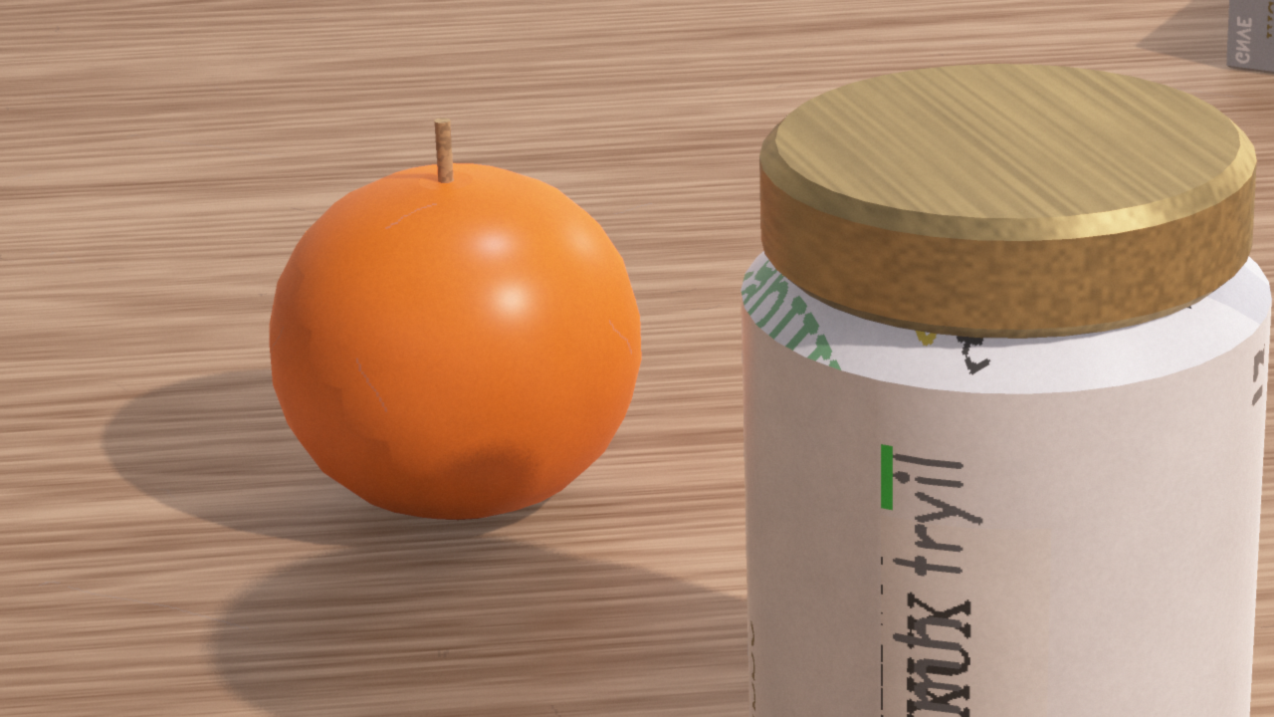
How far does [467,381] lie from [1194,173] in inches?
5.74

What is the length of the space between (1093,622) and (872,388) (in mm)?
40

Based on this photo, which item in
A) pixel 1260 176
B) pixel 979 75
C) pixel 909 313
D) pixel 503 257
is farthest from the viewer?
pixel 1260 176

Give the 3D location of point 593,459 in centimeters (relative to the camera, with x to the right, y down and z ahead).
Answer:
(-0.7, 1.6, 50.4)

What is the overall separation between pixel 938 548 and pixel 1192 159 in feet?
0.183

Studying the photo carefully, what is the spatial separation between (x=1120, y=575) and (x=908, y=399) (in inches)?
1.35

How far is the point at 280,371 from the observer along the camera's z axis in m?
0.497

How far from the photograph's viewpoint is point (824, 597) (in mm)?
384

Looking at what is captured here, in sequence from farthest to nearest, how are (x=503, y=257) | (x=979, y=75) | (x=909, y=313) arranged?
(x=503, y=257), (x=979, y=75), (x=909, y=313)

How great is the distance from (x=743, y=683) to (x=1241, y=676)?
0.286ft

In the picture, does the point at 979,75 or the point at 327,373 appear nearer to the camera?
the point at 979,75

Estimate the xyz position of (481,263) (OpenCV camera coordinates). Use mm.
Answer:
(-24, -15, 482)

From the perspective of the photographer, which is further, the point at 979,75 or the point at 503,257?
the point at 503,257

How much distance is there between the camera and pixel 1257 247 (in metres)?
0.611

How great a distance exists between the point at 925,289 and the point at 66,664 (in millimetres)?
170

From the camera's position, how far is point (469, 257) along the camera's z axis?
482 mm

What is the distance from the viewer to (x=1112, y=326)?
36.4 cm

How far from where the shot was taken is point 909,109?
394 mm

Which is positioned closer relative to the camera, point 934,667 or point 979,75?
point 934,667

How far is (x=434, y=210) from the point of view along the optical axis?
489 millimetres

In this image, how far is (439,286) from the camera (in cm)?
48.0

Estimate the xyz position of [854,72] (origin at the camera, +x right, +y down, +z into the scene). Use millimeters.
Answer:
(50, -66, 718)

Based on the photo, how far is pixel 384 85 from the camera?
2.364ft
